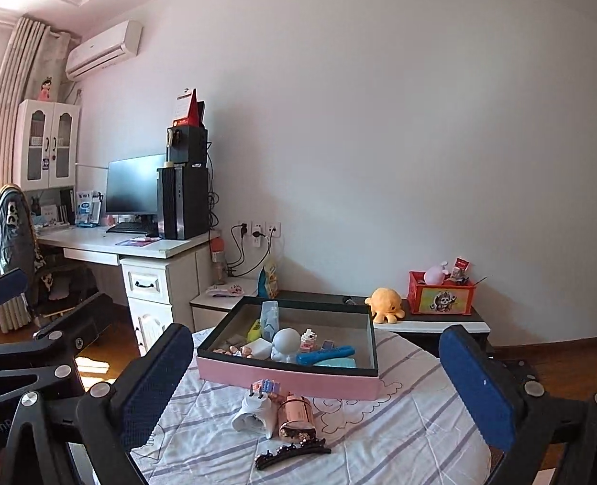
**Question:** Can you estimate how far the spot at column 80, row 235 is from the pink box at column 291, row 380 (cm)? Roughly is fine. Return JSON.
**Answer:** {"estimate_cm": 186}

**Question:** How far do you reckon the white plug at column 253, row 414 is from the black hair clip at column 292, row 453 (cm)? Roughly is fine. Return JSON.
**Answer:** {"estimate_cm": 7}

**Question:** What's the depth to the black hair clip at column 292, row 453 (cm)? Roughly is fine. Return JSON.
**Answer:** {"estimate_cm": 29}

**Question:** Along the viewing direction, how far away is the low cabinet at column 415, row 323 (cm)? Roughly is fine. Return JSON.
**Answer:** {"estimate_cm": 127}

**Question:** What's the distance to the copper cylinder at column 296, row 414 from the camera position (cm)? Roughly is fine. Return JSON.
**Answer:** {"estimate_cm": 32}

**Question:** Judging from the image, how far is the small block toy at column 265, row 387 from the spot at column 332, row 297 (cm)? Roughly is fine. Return JSON.
**Answer:** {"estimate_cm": 127}

**Question:** Camera-to-blue bar at column 325, row 355 range (cm)? Roughly is fine. Return JSON.
**Answer:** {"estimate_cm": 46}

